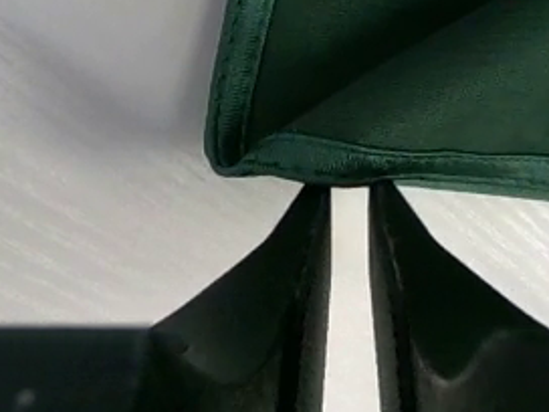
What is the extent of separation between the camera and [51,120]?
146 millimetres

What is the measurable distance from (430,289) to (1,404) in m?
0.065

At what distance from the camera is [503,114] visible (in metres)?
0.156

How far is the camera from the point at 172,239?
0.546 ft

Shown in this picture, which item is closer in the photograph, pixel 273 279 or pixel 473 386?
pixel 473 386

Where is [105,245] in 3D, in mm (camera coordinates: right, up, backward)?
(-33, -7, -164)

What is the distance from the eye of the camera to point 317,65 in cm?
14.6

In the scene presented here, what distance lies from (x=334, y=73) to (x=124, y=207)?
0.048m

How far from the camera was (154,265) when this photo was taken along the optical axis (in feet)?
0.557

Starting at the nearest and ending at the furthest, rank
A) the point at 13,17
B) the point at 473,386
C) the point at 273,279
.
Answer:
the point at 473,386, the point at 273,279, the point at 13,17

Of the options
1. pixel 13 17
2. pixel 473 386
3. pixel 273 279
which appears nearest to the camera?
pixel 473 386

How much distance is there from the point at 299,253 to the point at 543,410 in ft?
0.248

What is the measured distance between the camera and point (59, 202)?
15.6cm

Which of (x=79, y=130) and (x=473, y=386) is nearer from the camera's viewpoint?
(x=473, y=386)

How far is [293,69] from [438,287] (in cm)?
6.5

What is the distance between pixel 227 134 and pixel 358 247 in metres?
0.045

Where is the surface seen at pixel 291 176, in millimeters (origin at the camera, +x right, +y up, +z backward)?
(4, 6, -156)

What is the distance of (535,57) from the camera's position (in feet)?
0.484

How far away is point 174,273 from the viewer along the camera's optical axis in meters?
0.172

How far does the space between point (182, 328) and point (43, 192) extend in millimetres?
79

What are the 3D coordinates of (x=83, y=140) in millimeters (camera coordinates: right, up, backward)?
(-34, 12, -149)

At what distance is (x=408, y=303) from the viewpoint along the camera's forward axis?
90 mm
